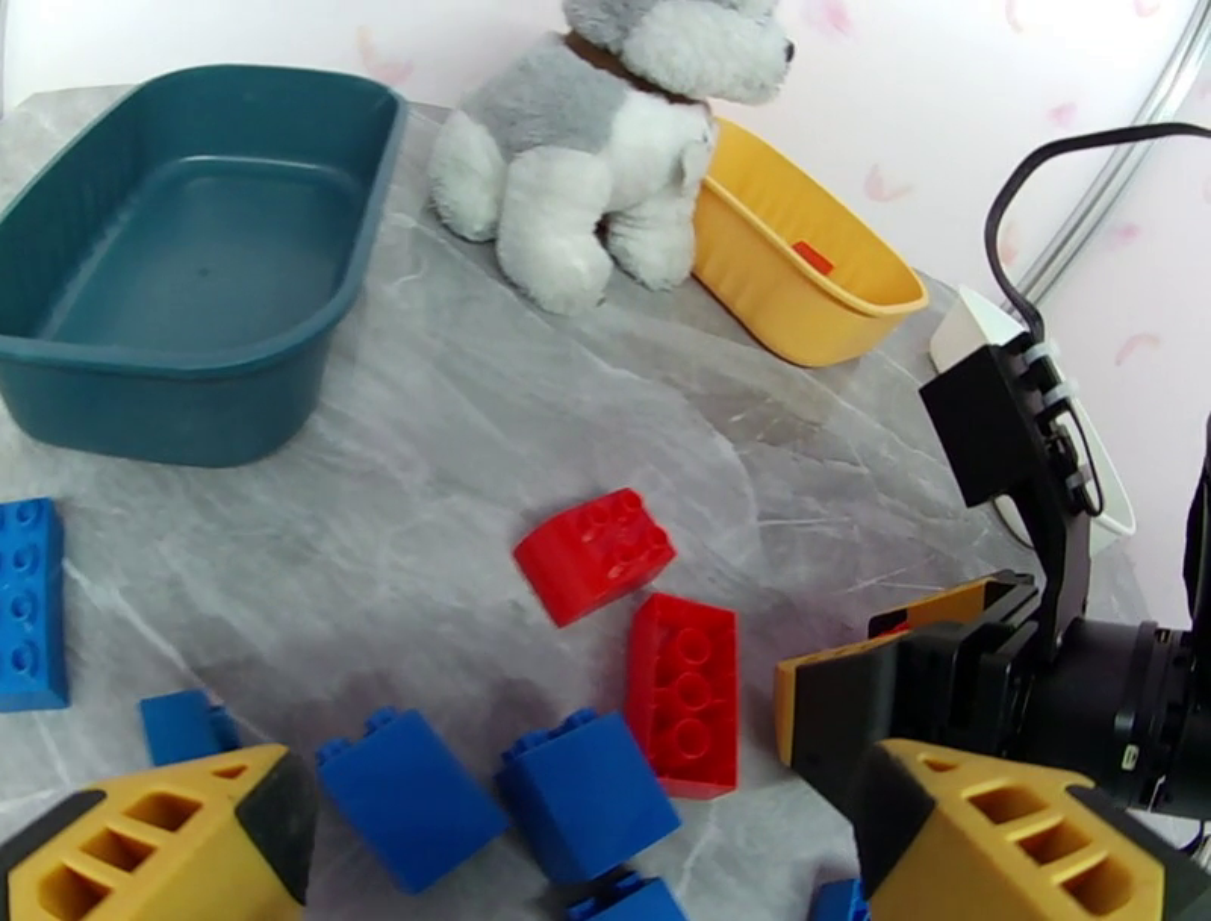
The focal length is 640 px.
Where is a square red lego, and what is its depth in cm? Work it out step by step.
Pixel: (595, 552)
Edge pixels: (531, 585), (656, 521)
Size in the image = √((656 - 531)² + (585 - 521)²) = 140 px
True size ≈ 5.0 cm
Distance from the camera = focal length × true size / size in the image = 640 × 5.0 / 140 = 22.9 cm
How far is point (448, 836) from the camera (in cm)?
13.0
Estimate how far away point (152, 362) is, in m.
0.135
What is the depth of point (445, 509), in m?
0.223
